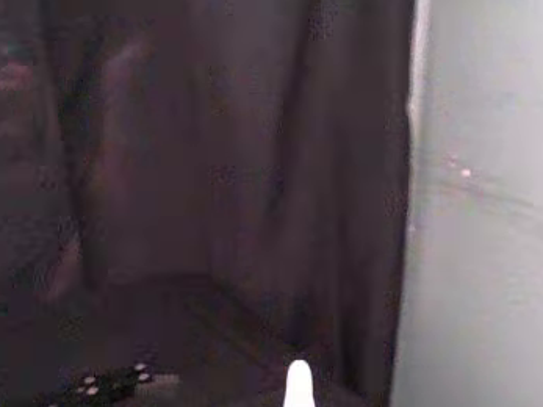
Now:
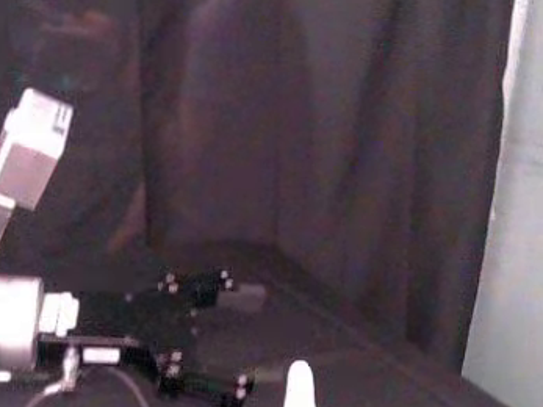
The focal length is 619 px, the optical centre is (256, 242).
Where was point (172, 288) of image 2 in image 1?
[92, 391]
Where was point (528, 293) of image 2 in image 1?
[446, 302]
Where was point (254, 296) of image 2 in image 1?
[168, 384]
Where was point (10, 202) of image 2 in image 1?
out of view
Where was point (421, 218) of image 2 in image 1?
[345, 238]
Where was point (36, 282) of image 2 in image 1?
out of view
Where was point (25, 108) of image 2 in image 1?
out of view
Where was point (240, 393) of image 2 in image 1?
out of view
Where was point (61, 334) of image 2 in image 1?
out of view
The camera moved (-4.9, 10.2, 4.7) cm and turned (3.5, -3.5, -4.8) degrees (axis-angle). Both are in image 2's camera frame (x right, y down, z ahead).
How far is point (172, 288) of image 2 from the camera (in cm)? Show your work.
Match in image 1: (92, 391)
Lens distortion: small
With the camera's turn undone = (92, 391) rotated by (-3.5, 3.5, 4.8) degrees = (116, 416)
Disparity in y = 416 − 288 = 128 px
Pixels from centre = 416 − 242 = 174 px
Depth = (focal length × move down − pixels from centre × move ahead) ÷ disparity = (619 × 10.2 − 174 × 4.7) ÷ 128 = (6313.8 − 817.8) ÷ 128 = 5496 ÷ 128 = 42.9 cm
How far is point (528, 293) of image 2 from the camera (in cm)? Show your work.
Match in image 1: (446, 302)
Lens distortion: small
With the camera's turn undone = (446, 302) rotated by (-3.5, 3.5, 4.8) degrees = (483, 360)
Disparity in y = 360 − 293 = 67 px
Pixels from centre = 360 − 242 = 118 px
Depth = (focal length × move down − pixels from centre × move ahead) ÷ disparity = (619 × 10.2 − 118 × 4.7) ÷ 67 = (6313.8 − 554.6) ÷ 67 = 5759.2 ÷ 67 = 86.0 cm
